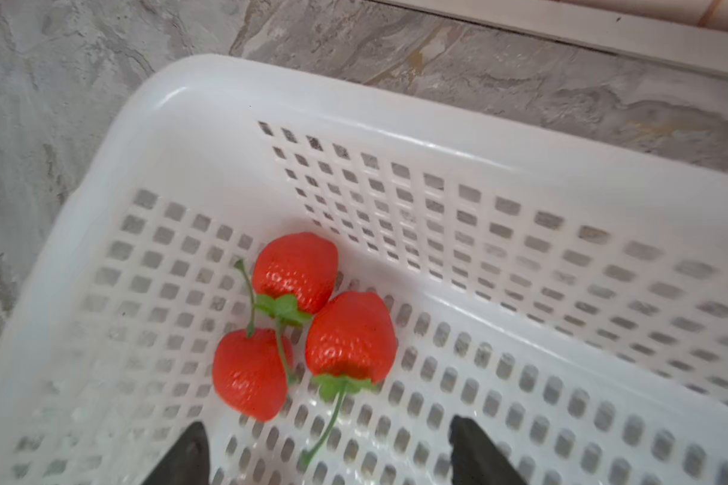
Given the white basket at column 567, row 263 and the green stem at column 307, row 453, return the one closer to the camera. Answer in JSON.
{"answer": "white basket"}

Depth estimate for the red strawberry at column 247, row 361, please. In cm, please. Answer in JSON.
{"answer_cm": 18.6}

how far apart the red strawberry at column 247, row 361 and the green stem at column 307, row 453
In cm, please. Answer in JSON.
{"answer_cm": 5.5}

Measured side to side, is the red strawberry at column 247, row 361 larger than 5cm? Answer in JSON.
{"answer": false}

